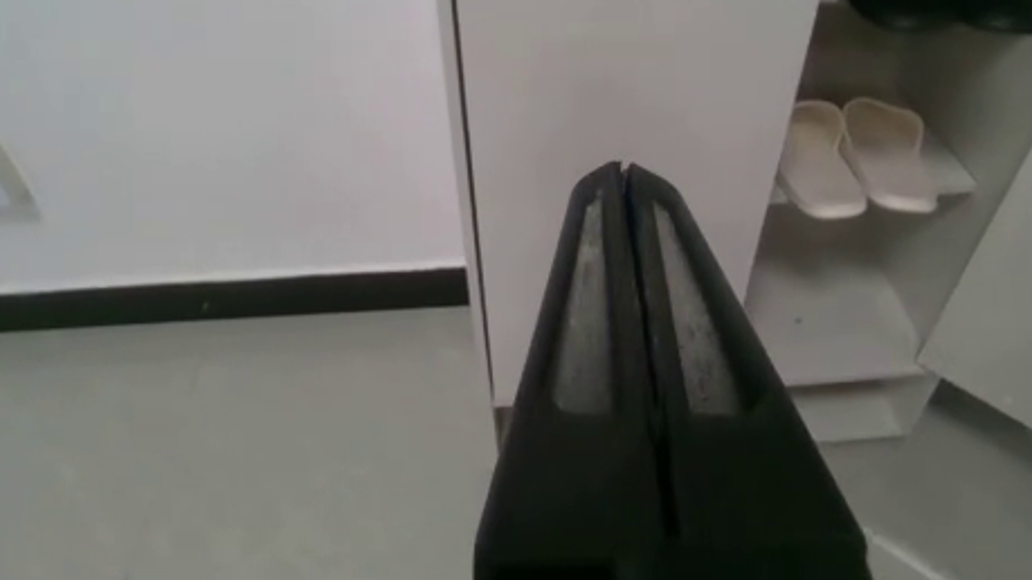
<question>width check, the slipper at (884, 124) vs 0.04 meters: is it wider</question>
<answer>Yes</answer>
